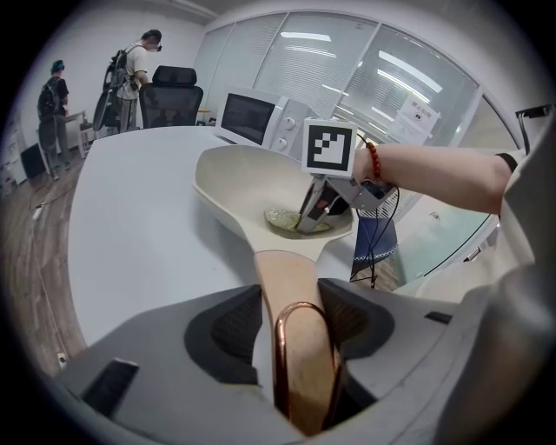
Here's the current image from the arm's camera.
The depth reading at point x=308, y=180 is 0.35 metres.
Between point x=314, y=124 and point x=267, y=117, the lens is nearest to point x=314, y=124.
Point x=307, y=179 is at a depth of 0.35 metres.
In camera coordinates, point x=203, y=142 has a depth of 0.46 metres.
